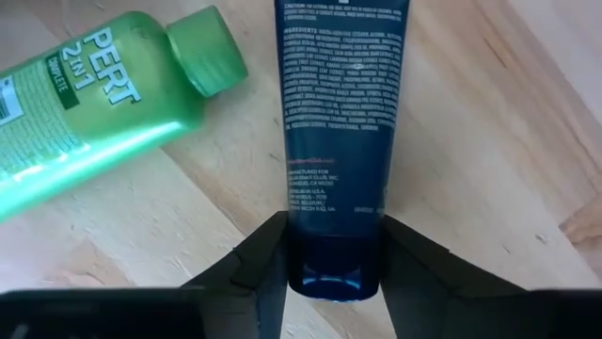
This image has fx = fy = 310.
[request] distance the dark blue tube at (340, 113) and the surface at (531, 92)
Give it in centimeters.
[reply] Roughly 7.9 centimeters.
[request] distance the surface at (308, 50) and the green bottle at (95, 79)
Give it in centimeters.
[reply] Roughly 5.8 centimeters.
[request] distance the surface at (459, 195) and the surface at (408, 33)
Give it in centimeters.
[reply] Roughly 6.2 centimeters.
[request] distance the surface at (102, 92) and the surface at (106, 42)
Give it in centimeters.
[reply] Roughly 1.3 centimeters.
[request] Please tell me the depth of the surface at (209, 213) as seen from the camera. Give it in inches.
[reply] Its depth is about 4.4 inches.
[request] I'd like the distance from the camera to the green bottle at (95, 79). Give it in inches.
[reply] Roughly 3.2 inches from the viewpoint.
